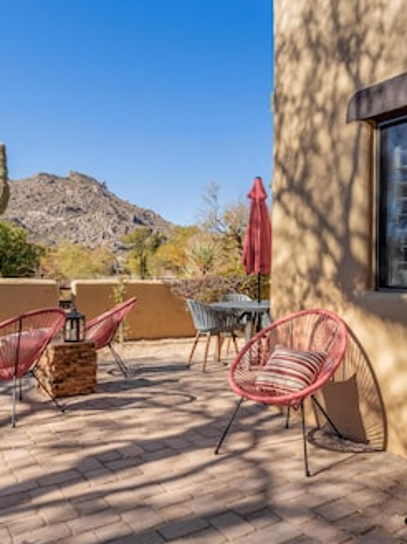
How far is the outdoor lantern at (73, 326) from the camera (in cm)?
477.0
